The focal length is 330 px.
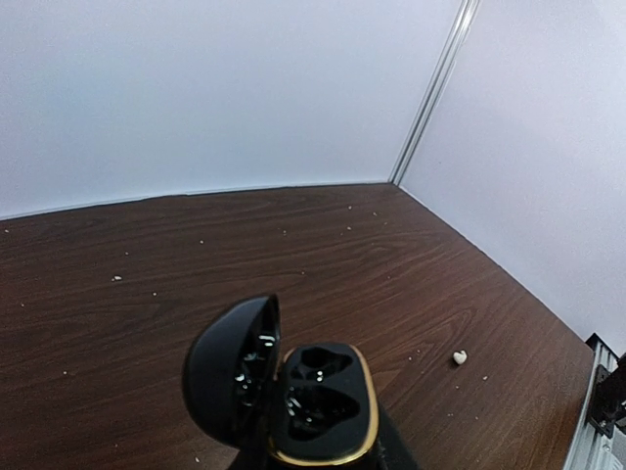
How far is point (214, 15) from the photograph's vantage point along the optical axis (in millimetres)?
402

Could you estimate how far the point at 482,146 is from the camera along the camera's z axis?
0.753 metres

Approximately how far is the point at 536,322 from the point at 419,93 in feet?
2.104

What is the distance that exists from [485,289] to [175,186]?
624mm

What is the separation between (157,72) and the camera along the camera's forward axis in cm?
40.9

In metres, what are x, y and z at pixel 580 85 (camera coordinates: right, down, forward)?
(0.589, -0.362, 0.528)

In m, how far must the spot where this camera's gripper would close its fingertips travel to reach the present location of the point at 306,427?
0.032

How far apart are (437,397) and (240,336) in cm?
36.3

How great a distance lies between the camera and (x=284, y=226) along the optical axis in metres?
0.559

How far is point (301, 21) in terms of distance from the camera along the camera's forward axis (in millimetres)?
492

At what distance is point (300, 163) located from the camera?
27.81 inches

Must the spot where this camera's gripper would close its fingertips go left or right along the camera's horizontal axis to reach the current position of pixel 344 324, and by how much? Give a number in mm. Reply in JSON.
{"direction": "right", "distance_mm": 29}

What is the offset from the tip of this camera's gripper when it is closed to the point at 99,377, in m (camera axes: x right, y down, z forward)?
(-0.213, 0.073, 0.155)

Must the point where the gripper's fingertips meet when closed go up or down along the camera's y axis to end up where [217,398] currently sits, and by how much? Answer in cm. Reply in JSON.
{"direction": "up", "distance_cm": 1.9}

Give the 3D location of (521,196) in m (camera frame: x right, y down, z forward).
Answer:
(0.489, -0.118, 0.697)

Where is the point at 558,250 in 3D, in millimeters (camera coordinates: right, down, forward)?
(562, 12, 641)

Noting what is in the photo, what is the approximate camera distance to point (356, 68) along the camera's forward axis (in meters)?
0.629

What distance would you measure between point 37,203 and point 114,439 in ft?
1.328

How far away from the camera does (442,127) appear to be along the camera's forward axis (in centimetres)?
83.1

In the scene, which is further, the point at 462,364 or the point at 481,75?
the point at 481,75

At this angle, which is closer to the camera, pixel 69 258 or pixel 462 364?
pixel 69 258

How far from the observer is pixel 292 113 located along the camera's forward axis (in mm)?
612

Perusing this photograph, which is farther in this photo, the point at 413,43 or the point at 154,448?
the point at 413,43

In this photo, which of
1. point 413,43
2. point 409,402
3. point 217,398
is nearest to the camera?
point 217,398

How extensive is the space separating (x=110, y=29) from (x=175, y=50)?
4.27 inches

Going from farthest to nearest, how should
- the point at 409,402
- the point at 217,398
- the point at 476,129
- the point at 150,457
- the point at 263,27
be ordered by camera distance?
the point at 476,129 → the point at 263,27 → the point at 409,402 → the point at 150,457 → the point at 217,398

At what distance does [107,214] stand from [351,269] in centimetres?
39.7
